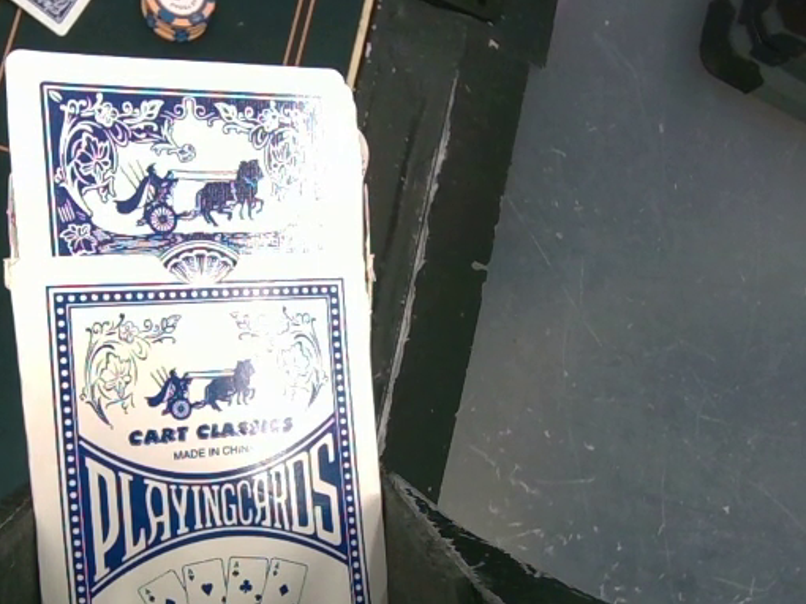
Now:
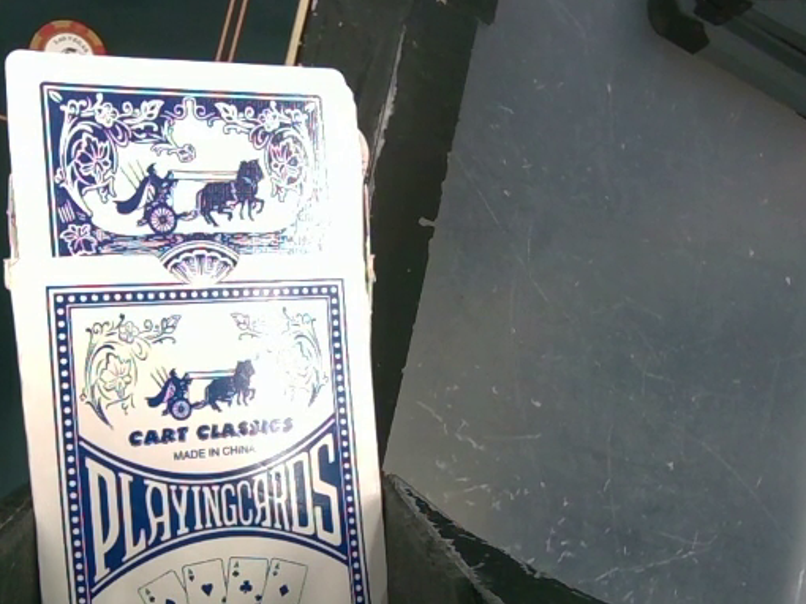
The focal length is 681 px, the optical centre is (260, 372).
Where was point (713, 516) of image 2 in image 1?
[770, 561]
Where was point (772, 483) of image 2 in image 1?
out of view
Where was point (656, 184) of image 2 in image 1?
[709, 224]
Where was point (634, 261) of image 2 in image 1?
[687, 302]
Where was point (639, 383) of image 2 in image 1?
[693, 426]
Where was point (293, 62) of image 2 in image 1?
hidden
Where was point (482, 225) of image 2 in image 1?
[535, 268]
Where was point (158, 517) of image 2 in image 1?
moved
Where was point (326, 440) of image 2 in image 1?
moved
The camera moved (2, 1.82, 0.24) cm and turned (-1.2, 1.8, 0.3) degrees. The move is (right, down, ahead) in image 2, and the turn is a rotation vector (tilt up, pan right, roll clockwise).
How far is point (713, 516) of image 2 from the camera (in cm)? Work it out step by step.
Same point in image 1: (770, 561)
Lens distortion: too large to triangulate
Depth by eye ~ 49.7 cm
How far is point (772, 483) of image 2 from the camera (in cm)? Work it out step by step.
Same point in image 1: out of view, so can't triangulate
Depth by eye ~ 51.5 cm
